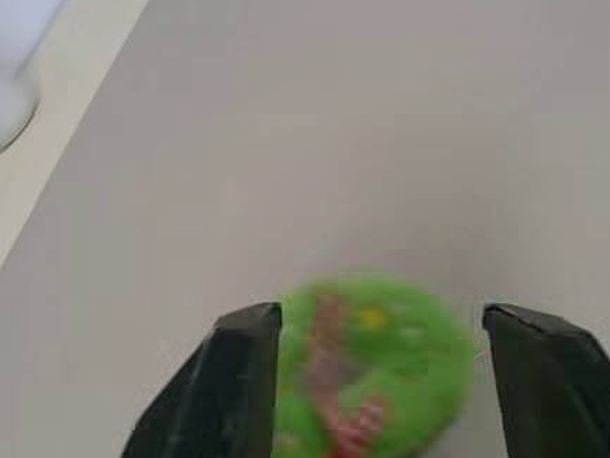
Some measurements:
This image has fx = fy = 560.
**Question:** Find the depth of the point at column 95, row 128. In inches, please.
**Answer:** 16.6 inches

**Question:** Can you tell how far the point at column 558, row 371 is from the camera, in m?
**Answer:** 0.070 meters

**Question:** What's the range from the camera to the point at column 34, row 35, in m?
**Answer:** 0.587 meters

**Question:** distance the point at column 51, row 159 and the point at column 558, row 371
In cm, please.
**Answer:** 44.2 centimeters

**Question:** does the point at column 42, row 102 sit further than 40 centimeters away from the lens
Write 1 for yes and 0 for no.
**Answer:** 1

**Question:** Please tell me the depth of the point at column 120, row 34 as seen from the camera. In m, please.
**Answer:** 0.488 meters

